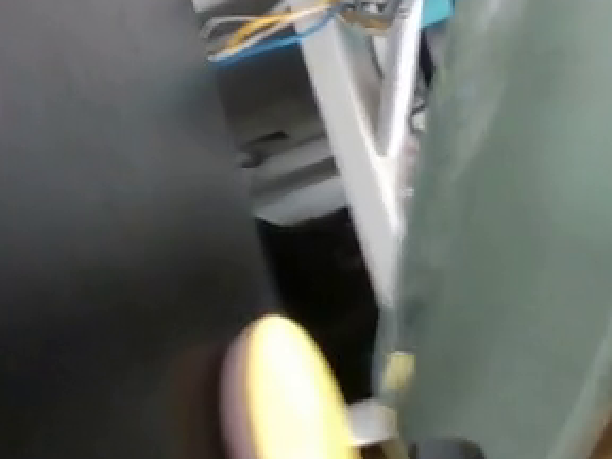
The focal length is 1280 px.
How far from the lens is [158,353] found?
814mm

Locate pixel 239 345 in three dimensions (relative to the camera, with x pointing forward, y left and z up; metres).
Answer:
(0.927, 0.048, -0.084)

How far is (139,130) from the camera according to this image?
0.90 meters

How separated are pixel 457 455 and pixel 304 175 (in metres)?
1.77

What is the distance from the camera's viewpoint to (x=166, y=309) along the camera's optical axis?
0.85 m

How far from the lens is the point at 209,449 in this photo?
0.84 metres

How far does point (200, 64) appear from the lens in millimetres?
1074

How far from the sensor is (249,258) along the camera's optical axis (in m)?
1.04

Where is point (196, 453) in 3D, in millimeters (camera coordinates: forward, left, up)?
(820, 70, -143)

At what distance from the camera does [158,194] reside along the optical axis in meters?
0.90

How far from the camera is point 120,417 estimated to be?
0.74m

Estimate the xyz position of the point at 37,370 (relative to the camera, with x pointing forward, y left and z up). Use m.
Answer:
(0.670, 0.139, -0.073)

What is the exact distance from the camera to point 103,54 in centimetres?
89.1
